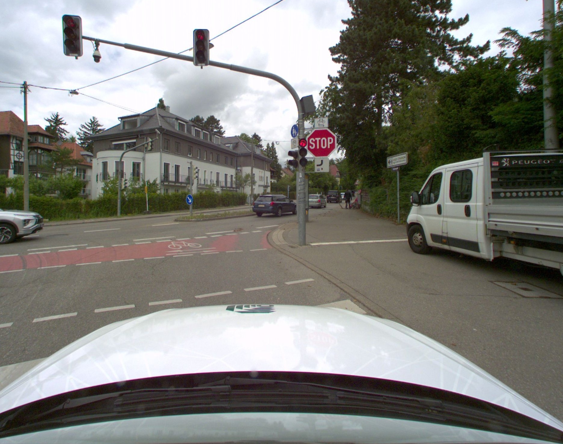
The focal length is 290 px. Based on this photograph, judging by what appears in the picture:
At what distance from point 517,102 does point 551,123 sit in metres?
1.26

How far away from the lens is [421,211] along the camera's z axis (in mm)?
7646

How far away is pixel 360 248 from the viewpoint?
8.62m

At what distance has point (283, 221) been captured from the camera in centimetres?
1647

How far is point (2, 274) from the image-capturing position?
5.30 meters

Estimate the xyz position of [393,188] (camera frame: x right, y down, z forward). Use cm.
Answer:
(552, -173, 1544)

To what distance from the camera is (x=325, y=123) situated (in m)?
8.90

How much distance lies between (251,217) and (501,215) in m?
15.2

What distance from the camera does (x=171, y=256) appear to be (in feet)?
23.3

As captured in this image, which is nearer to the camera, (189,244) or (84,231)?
(189,244)

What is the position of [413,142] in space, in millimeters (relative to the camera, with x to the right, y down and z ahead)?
(5854, -3579, 13803)

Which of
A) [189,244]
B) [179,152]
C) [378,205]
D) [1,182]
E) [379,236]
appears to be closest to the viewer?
[189,244]

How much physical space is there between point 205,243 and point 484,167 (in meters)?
7.22

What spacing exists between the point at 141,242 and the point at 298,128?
6.21 m

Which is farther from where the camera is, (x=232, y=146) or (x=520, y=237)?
(x=232, y=146)

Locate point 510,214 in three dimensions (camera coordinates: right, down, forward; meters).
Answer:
(3.51, -0.14, 5.06)

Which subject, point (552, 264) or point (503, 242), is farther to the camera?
point (503, 242)

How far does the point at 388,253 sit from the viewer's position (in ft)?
25.5

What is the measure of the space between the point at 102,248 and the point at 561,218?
9643 mm

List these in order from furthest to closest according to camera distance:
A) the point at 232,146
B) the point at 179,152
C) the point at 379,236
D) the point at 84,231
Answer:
the point at 232,146 → the point at 179,152 → the point at 84,231 → the point at 379,236

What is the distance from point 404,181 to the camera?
1440 cm

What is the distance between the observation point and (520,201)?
19.0 feet

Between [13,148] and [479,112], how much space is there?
53.0 meters
